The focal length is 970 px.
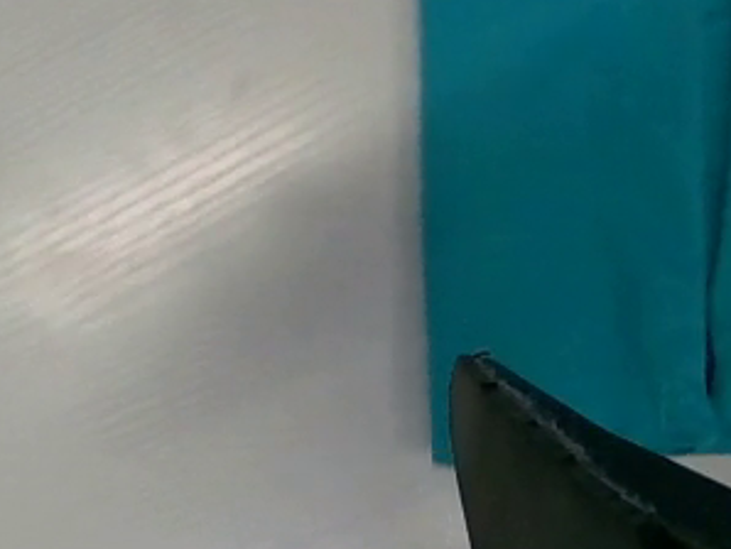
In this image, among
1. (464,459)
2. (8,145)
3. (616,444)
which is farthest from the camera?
(8,145)

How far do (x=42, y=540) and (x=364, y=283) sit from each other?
6.10 inches

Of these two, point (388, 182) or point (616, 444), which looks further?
point (388, 182)

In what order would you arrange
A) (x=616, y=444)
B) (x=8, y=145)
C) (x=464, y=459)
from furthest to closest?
(x=8, y=145), (x=464, y=459), (x=616, y=444)

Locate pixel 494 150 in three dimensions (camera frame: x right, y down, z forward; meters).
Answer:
(0.044, -0.044, 0.349)

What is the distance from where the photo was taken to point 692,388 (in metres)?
0.360

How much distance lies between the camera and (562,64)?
13.69 inches

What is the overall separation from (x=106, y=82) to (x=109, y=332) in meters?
0.091

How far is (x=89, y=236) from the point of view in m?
0.344

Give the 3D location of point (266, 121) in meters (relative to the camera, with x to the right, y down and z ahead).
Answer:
(-0.036, -0.055, 0.345)

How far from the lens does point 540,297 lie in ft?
1.164

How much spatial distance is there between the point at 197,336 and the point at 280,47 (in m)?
0.109

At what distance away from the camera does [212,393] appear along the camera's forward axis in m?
0.352

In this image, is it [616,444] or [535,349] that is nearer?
[616,444]

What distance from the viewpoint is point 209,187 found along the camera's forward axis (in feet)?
1.135

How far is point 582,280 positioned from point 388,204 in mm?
74

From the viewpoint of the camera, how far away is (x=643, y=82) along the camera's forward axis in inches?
13.80

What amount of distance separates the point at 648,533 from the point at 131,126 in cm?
29.0

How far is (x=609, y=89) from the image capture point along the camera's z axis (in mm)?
350

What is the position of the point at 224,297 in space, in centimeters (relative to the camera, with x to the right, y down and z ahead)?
(-5.2, 0.9, 34.9)

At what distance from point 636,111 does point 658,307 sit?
0.070 meters

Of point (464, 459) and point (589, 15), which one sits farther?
point (589, 15)

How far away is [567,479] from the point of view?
10.0cm
